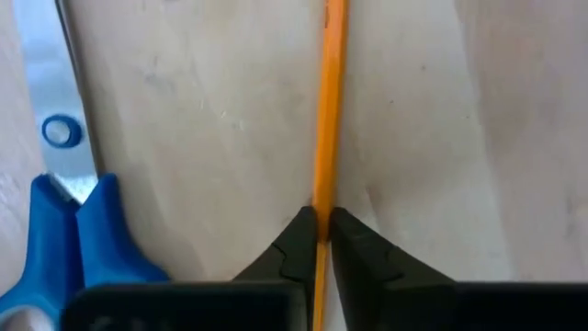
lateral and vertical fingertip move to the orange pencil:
0.00 metres right; 0.04 metres up
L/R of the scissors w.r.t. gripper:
left
